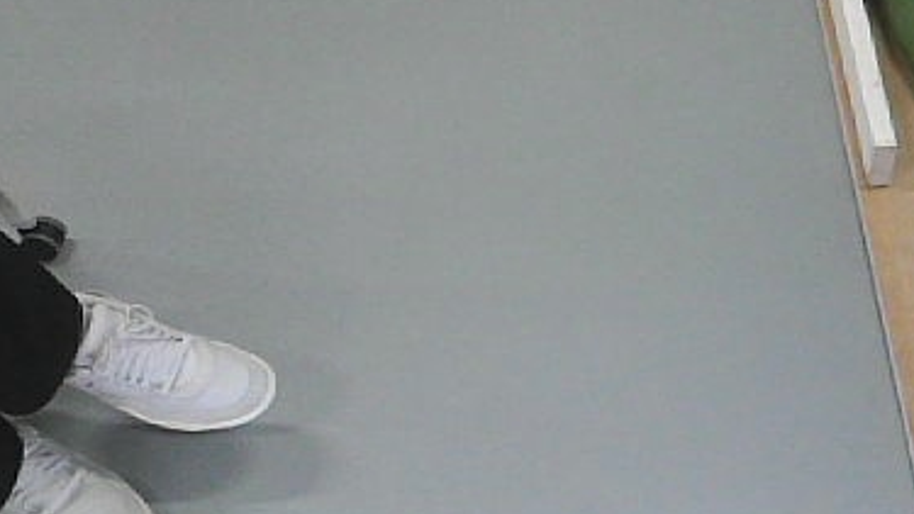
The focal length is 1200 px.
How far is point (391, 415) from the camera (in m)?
1.492
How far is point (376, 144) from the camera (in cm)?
179.2
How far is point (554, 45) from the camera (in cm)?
196.1
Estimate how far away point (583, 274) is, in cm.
164.8
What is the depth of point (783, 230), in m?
1.689
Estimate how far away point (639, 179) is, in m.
1.770
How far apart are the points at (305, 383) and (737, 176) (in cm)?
67.9
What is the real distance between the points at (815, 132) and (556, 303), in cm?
50.5
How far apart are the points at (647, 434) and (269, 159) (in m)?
0.729
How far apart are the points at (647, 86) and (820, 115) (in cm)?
27.7
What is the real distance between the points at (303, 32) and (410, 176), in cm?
43.7
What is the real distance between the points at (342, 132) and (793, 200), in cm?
68.0
